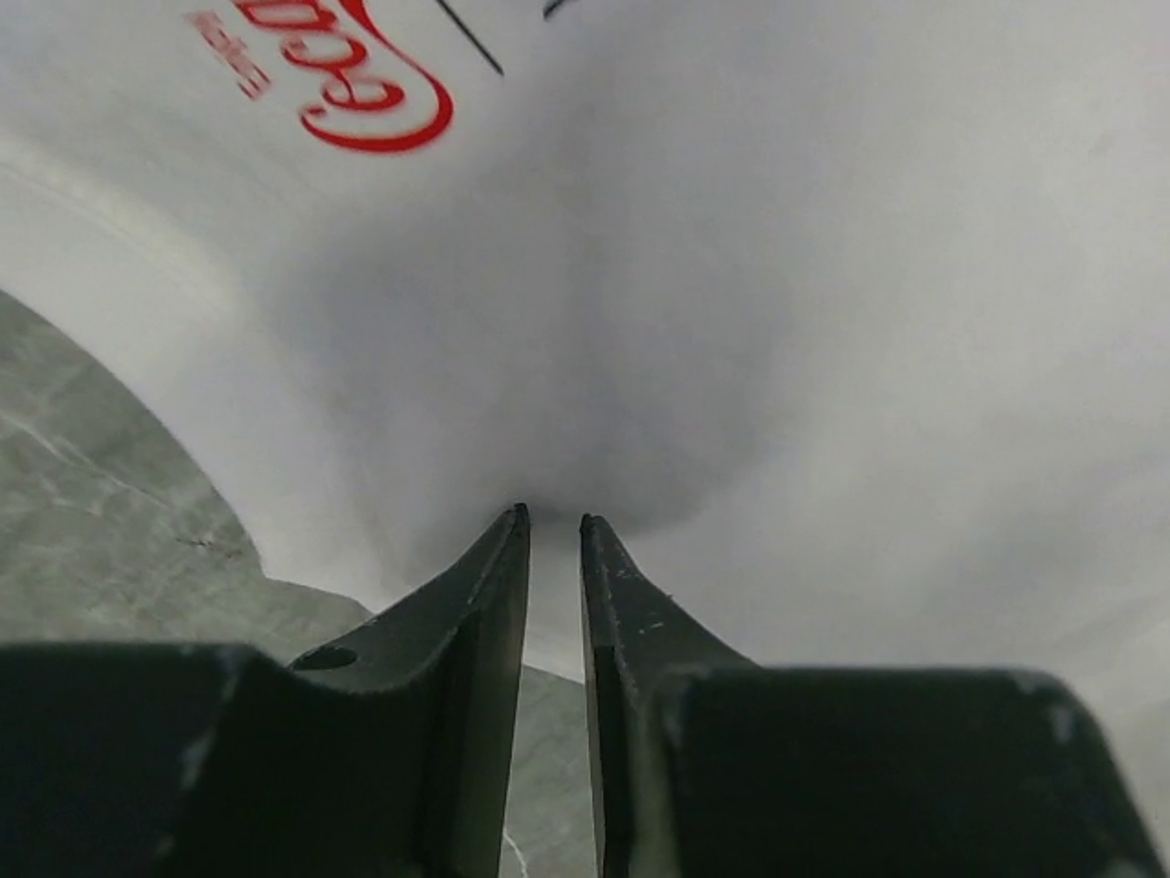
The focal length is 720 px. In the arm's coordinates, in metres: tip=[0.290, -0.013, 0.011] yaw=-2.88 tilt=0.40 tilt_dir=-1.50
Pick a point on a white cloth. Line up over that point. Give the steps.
White cloth: at (777, 284)
Where the gripper would land: (553, 515)
Error right in the image ≈ 0.042 m
Error up in the image ≈ 0.050 m
Image right, in the arm's axes = (cos(yaw), sin(yaw)) = (cos(-2.88), sin(-2.88)) = (-0.966, -0.259)
Image up, in the arm's axes = (-sin(yaw), cos(yaw)) = (0.259, -0.966)
Move = error right × image right + error up × image up = 0.042 × (-0.966, -0.259) + 0.050 × (0.259, -0.966) = (-0.028, -0.059) m
Goal = tip + move = (0.290, -0.013) + (-0.028, -0.059) = (0.262, -0.072) m
Distance to move = √((-0.028)² + (-0.059)²) = 0.065 m
Lined up to begin with (within 0.02 m)? 0.065 ≥ 0.02, so no
